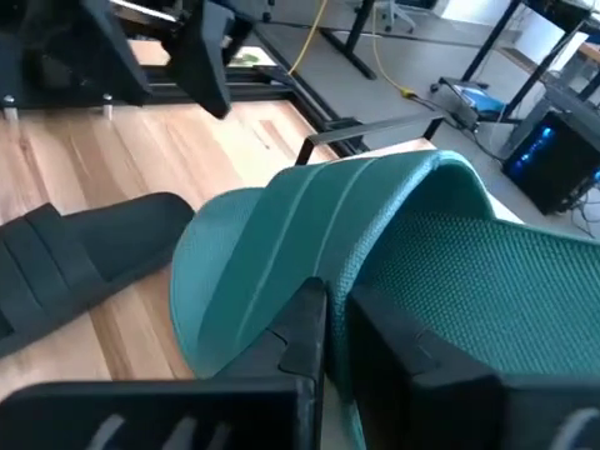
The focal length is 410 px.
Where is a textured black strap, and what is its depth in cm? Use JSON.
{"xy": [85, 283], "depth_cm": 32.2}
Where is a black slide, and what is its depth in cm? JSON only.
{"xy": [44, 268], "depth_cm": 31.2}
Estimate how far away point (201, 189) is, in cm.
51.0
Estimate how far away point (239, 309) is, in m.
0.127
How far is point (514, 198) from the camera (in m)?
2.635
